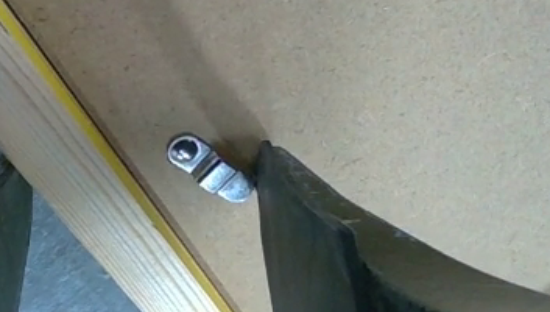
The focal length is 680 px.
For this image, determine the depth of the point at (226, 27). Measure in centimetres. 13.5 centimetres.
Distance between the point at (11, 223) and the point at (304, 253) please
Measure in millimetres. approx 53 millimetres
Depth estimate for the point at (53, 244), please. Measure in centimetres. Close to 16.4 centimetres.
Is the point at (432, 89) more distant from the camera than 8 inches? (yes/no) no
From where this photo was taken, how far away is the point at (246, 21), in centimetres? 13.5 centimetres from the camera.
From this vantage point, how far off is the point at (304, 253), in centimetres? About 11.2 centimetres.
